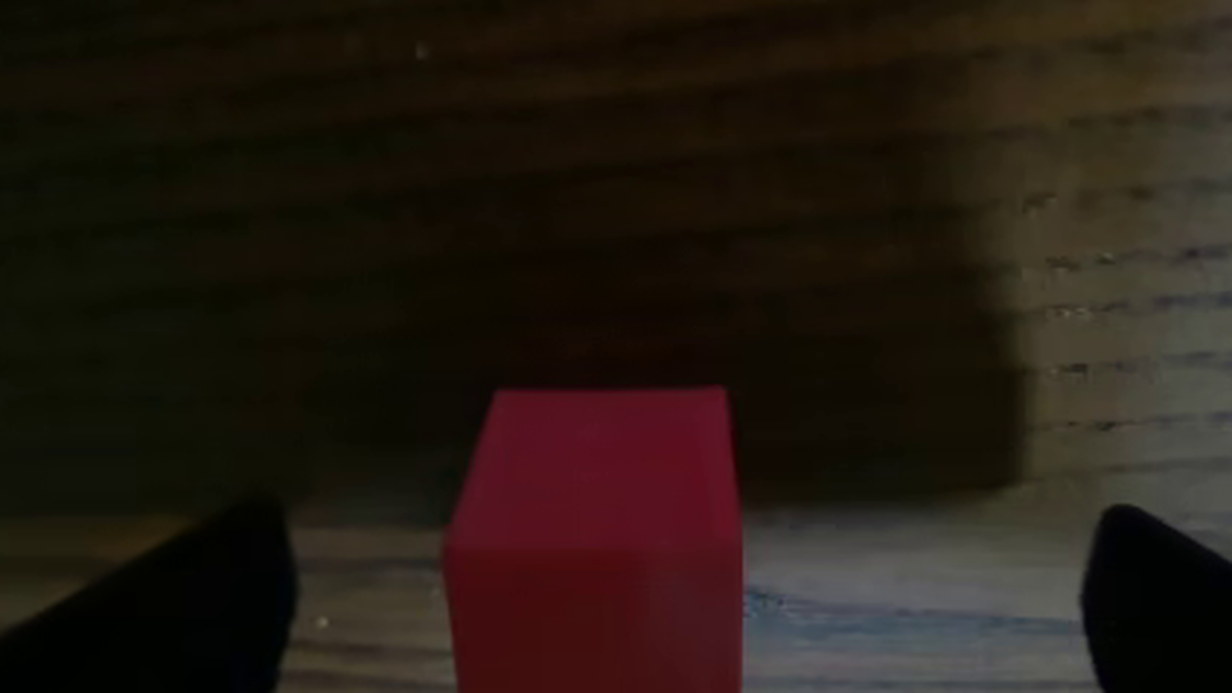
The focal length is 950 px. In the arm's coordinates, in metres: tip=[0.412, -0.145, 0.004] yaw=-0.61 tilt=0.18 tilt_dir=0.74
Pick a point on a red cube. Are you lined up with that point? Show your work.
Red cube: pixel (595, 528)
Spot straight below the gripper: (679, 559)
Gap right in the image ≈ -0.008 m
Gap up in the image ≈ 0.011 m
Image right, in the arm's axes = (cos(yaw), sin(yaw)) = (cos(-0.61), sin(-0.61)) = (0.820, -0.573)
Image up, in the arm's axes = (-sin(yaw), cos(yaw)) = (0.573, 0.820)
Move = gap right × image right + gap up × image up = -0.008 × (0.820, -0.573) + 0.011 × (0.573, 0.820) = (0.000, 0.014) m
Target = tip + move = (0.412, -0.145) + (0.000, 0.014) = (0.412, -0.131) m
Length of the move = √(0.000² + 0.014²) = 0.014 m
Lined up (within 0.02 m)? 0.014 < 0.02, so yes
